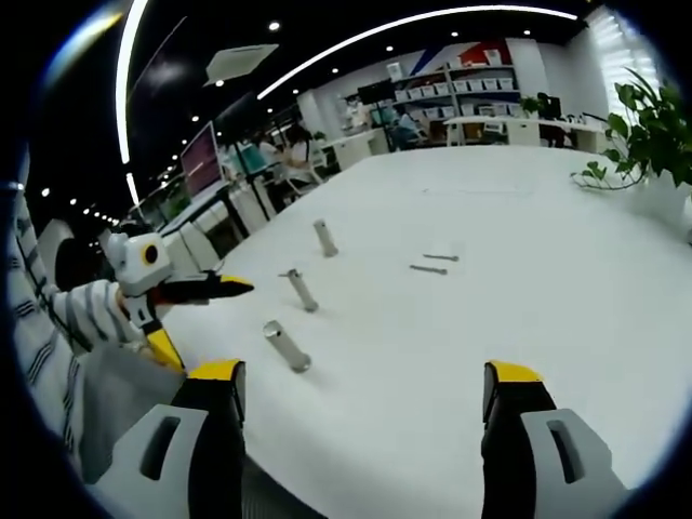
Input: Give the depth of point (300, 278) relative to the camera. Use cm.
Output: Around 27cm.
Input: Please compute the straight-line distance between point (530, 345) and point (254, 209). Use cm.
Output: That's roughly 224cm.
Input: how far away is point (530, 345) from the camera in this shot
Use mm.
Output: I'd say 159mm.
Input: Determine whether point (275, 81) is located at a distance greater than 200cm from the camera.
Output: Yes.
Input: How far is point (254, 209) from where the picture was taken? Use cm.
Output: The depth is 199cm.
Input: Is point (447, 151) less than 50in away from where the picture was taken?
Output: Yes.
